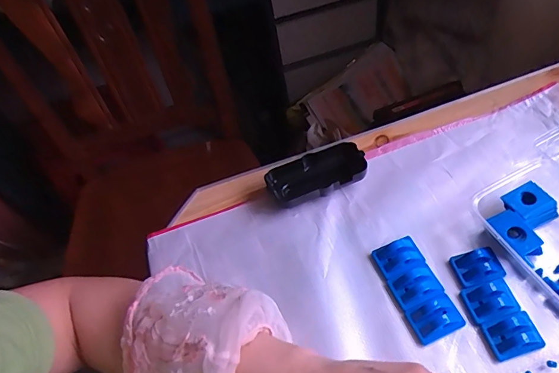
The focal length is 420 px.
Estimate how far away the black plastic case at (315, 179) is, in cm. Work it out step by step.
Edge pixels: (269, 192), (365, 154)
Real span ≈ 11.3 cm
Span in pixels = √((365 − 269)² + (192 − 154)²) = 103 px
Distance from the camera = focal length × real span / span in pixels = 420 × 11.3 / 103 = 46.1 cm
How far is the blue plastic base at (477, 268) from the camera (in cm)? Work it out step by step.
Edge pixels: (455, 275), (499, 260)
Real span ≈ 4.4 cm
Span in pixels = √((499 − 455)² + (275 − 260)²) = 46 px
Distance from the camera = focal length × real span / span in pixels = 420 × 4.4 / 46 = 40.2 cm
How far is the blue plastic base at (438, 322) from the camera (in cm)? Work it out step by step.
Edge pixels: (412, 330), (455, 306)
Real span ≈ 4.4 cm
Span in pixels = √((455 − 412)² + (330 − 306)²) = 49 px
Distance from the camera = focal length × real span / span in pixels = 420 × 4.4 / 49 = 37.7 cm
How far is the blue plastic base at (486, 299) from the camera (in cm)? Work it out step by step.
Edge pixels: (468, 312), (511, 292)
Real span ≈ 4.3 cm
Span in pixels = √((511 − 468)² + (312 − 292)²) = 47 px
Distance from the camera = focal length × real span / span in pixels = 420 × 4.3 / 47 = 38.4 cm
